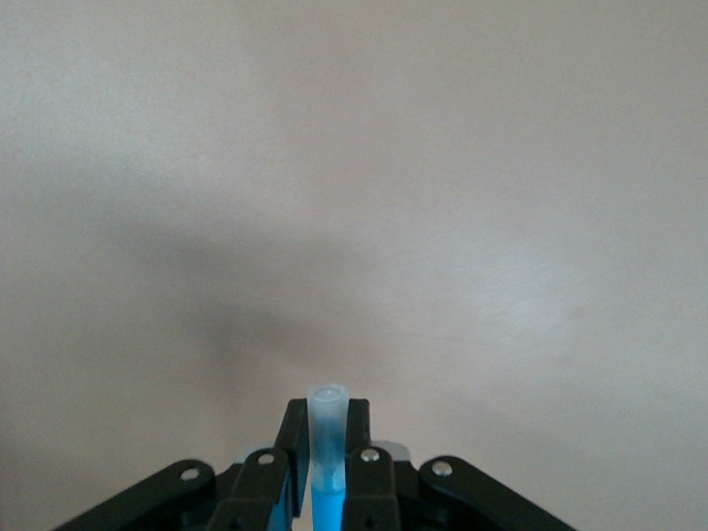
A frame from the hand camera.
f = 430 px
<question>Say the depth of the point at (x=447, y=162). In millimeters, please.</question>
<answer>~297 mm</answer>
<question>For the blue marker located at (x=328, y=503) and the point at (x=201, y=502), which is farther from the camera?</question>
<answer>the blue marker located at (x=328, y=503)</answer>
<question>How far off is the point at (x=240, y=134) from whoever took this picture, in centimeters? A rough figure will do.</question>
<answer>~30 cm</answer>
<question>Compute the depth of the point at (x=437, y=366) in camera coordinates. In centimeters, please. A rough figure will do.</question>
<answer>~30 cm</answer>
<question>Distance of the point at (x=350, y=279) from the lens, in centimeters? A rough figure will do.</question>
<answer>~30 cm</answer>
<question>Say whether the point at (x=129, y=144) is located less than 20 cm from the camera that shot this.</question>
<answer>no</answer>
